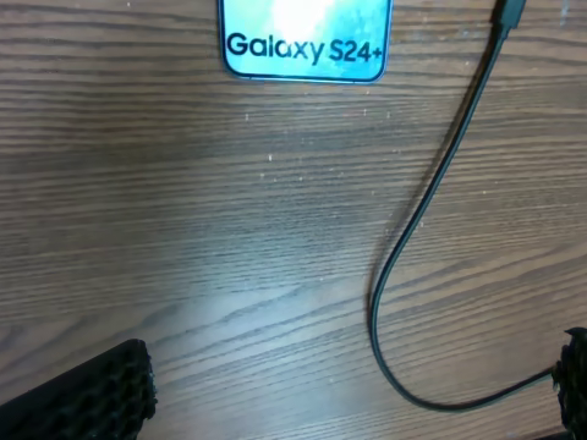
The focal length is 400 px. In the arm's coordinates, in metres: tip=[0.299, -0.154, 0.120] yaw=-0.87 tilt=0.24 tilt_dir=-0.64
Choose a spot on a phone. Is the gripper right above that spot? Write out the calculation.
Phone: pixel (300, 40)
Going straight down, the gripper lands at: (286, 191)
Gap right in the picture ≈ 0.009 m
Gap up in the picture ≈ 0.072 m
Picture right, in the arm's axes = (cos(yaw), sin(yaw)) = (cos(-0.87), sin(-0.87)) = (0.645, -0.764)
Picture up, in the arm's axes = (-sin(yaw), cos(yaw)) = (0.764, 0.645)
Move = gap right × picture right + gap up × picture up = 0.009 × (0.645, -0.764) + 0.072 × (0.764, 0.645) = (0.061, 0.040) m
Goal = tip + move = (0.299, -0.154) + (0.061, 0.040) = (0.360, -0.114) m
Length of the move = √(0.061² + 0.040²) = 0.073 m
Lined up (within 0.02 m)? 0.073 ≥ 0.02, so no
